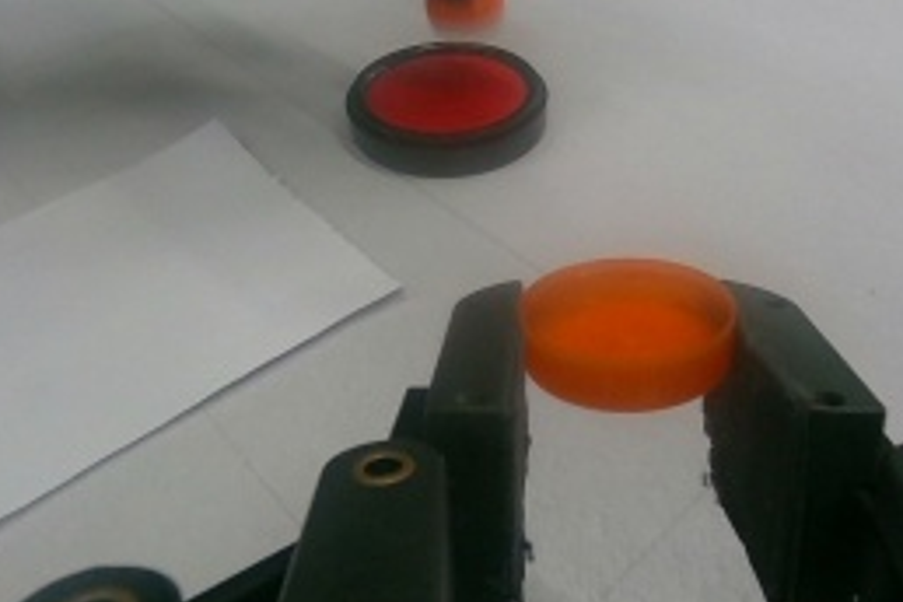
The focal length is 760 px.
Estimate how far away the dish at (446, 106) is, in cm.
25.6
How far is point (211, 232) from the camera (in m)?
0.225
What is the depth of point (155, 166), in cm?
24.9
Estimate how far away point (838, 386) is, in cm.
7.6
